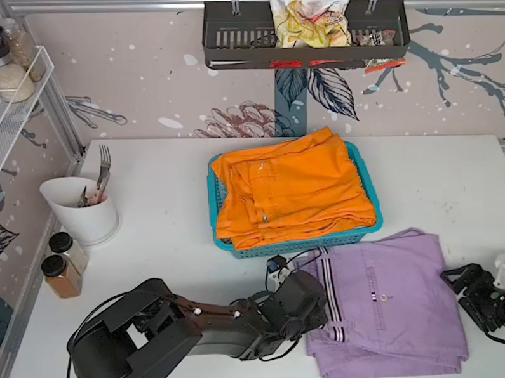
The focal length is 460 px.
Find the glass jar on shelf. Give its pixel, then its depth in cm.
(22, 49), 86.6 cm
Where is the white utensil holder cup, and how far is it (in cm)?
(96, 224), 99.0 cm
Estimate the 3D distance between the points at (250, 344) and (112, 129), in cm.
80.3
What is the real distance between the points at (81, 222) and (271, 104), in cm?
54.1
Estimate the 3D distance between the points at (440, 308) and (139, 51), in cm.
86.5
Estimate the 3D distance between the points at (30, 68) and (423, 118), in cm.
93.5
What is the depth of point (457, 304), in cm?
92.9
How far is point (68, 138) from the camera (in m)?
1.219
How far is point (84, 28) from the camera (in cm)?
102.3
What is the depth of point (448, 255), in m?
1.009
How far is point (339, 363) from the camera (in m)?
0.847
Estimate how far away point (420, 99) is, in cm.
120.4
